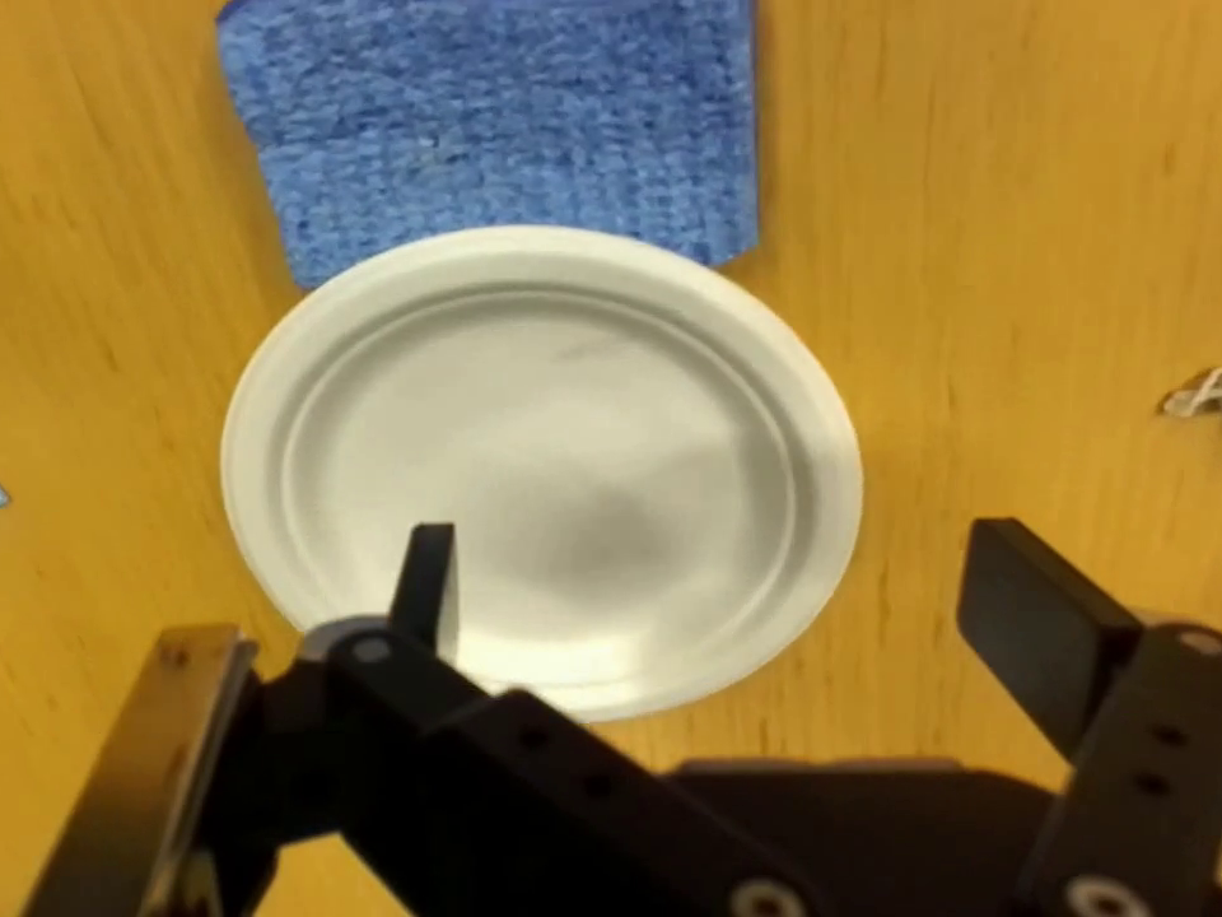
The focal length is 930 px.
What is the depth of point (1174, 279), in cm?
22.1
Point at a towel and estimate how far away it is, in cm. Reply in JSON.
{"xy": [449, 116], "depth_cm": 20.5}
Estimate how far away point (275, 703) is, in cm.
11.2
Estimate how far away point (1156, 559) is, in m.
0.262
